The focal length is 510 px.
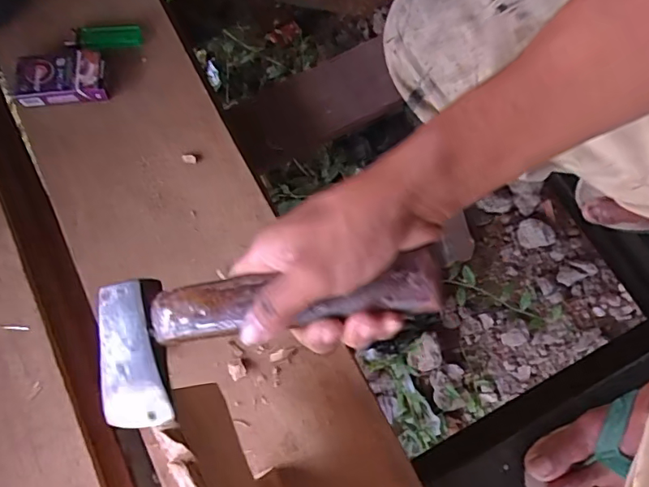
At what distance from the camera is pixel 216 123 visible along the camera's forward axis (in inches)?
21.19

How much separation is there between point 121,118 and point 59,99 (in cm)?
6.6

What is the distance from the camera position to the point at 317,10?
1708mm

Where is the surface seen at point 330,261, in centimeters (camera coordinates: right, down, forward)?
(0.3, 1.0, 27.1)

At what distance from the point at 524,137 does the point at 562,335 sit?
1.266 metres

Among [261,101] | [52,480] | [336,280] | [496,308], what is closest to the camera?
[336,280]

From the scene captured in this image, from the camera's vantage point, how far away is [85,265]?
0.495 metres

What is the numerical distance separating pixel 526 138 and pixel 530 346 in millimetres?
1258

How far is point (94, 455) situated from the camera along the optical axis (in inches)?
17.30

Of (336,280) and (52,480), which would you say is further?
(52,480)

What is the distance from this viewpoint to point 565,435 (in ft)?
1.515

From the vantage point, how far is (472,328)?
1460 millimetres

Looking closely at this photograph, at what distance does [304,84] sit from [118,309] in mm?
360

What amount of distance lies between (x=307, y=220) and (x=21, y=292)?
0.337 m

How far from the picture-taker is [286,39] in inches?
68.80

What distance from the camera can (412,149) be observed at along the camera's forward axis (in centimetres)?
27.6

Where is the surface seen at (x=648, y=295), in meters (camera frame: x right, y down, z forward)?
(0.442, 0.070, 0.700)

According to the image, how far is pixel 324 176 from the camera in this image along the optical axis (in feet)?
5.006

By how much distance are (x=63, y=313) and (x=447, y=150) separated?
15.20 inches

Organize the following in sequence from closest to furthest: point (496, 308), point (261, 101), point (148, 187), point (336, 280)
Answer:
point (336, 280), point (148, 187), point (261, 101), point (496, 308)

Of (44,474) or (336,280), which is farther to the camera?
(44,474)

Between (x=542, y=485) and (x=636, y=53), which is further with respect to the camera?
(x=542, y=485)

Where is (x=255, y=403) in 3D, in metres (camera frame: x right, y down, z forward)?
(-0.061, 0.141, 0.453)
